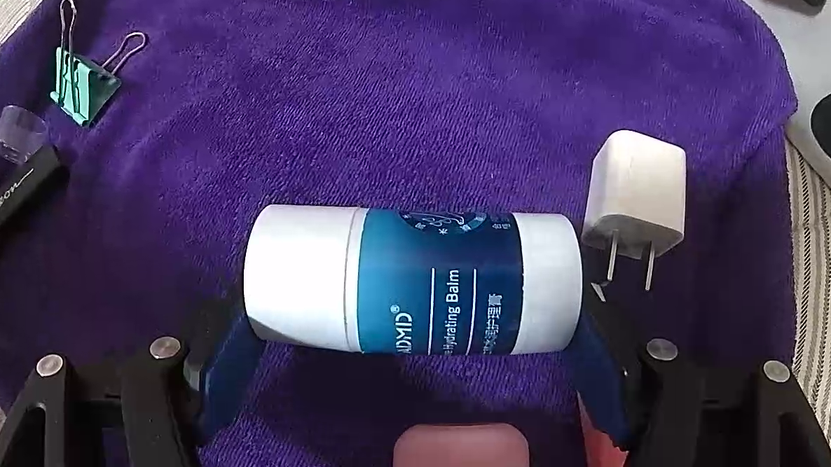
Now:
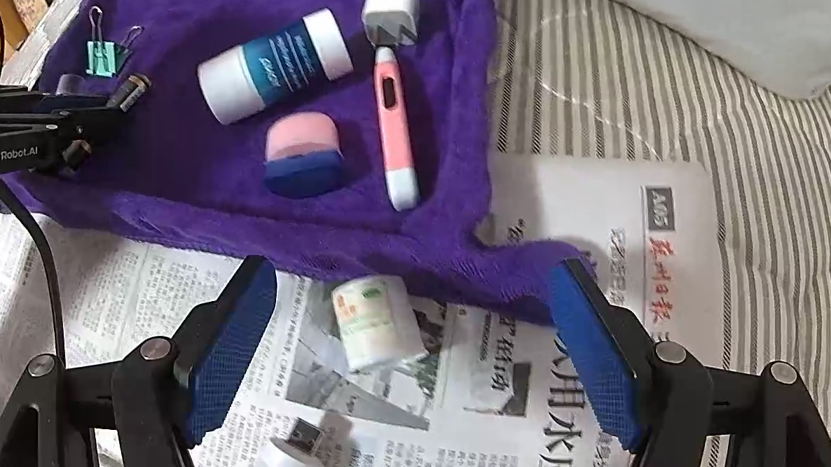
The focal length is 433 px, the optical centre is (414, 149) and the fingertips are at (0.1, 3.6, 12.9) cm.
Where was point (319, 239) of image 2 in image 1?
out of view
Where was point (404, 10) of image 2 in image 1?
[674, 226]
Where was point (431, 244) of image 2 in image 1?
out of view
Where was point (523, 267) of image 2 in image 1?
out of view
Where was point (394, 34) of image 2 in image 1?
[629, 246]
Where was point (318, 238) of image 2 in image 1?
out of view
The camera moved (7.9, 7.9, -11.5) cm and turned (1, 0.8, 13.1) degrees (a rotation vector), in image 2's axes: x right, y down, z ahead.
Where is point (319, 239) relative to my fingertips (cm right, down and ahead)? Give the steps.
In image 1: out of view, so can't triangulate
Depth by eye ≈ 14.8 cm
Right of the camera ≈ -3.4 cm
Down from the camera ≈ 3.2 cm
From the fingertips = (right, down, depth) - fingertips = (-3.4, 3.2, 14.8) - (0.1, 3.6, 12.9) = (-3.5, -0.4, 1.9) cm
Is that point where the fingertips would close? no
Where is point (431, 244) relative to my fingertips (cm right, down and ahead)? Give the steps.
In image 1: out of view, so can't triangulate
Depth by eye ≈ 14.0 cm
Right of the camera = (x - centre x) × depth / focal length = (431 - 414) × 14.0 / 433 = 0.5 cm
Down from the camera = (y - centre y) × depth / focal length = (244 - 149) × 14.0 / 433 = 3.1 cm
From the fingertips = (right, down, depth) - fingertips = (0.5, 3.1, 14.0) - (0.1, 3.6, 12.9) = (0.4, -0.5, 1.1) cm
Is that point where the fingertips would close? maybe
